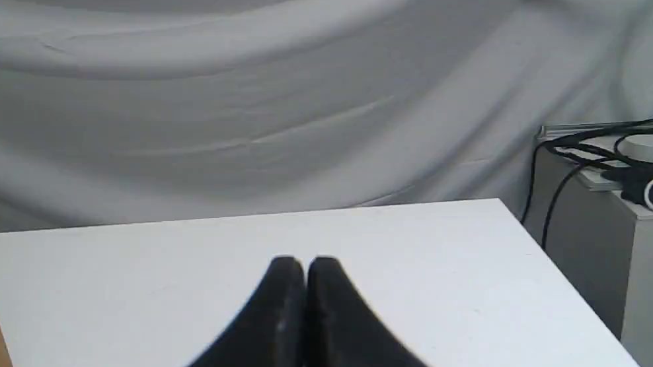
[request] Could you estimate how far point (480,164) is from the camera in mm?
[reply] 1353mm
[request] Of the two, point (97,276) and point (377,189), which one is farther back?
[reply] point (377,189)
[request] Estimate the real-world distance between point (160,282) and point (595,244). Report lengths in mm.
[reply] 828mm
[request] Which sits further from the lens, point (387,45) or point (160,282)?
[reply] point (387,45)
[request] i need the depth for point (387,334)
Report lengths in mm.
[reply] 88mm
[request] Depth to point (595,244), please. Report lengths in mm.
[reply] 1106mm
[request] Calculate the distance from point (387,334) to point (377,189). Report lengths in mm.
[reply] 1241mm
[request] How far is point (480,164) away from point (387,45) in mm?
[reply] 370mm
